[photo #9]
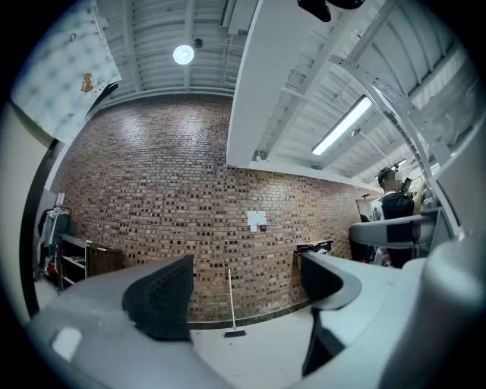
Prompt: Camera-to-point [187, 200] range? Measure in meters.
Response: 1.55

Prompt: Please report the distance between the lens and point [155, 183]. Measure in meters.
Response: 1.52

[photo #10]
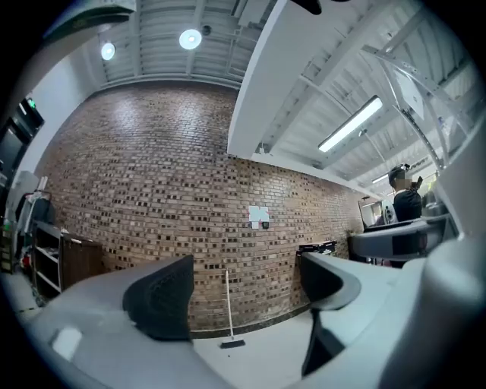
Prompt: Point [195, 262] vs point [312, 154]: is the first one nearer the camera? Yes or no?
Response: Yes.

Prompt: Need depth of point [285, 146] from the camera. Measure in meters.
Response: 2.07

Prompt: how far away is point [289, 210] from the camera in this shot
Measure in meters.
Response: 1.72

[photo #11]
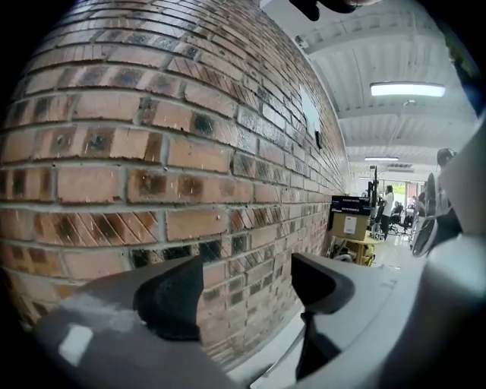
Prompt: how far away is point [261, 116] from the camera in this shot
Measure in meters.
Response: 0.27

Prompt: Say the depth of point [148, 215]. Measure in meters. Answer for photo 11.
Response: 0.14

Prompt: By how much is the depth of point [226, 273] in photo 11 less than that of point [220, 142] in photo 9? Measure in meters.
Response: 1.83

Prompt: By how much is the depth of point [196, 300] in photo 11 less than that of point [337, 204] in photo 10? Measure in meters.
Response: 2.16

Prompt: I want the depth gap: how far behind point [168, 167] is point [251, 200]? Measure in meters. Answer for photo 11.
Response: 0.12

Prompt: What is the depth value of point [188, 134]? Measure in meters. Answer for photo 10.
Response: 1.60

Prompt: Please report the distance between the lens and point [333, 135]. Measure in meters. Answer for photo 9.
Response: 1.24

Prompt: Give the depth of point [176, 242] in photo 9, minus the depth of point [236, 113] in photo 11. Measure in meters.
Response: 1.11

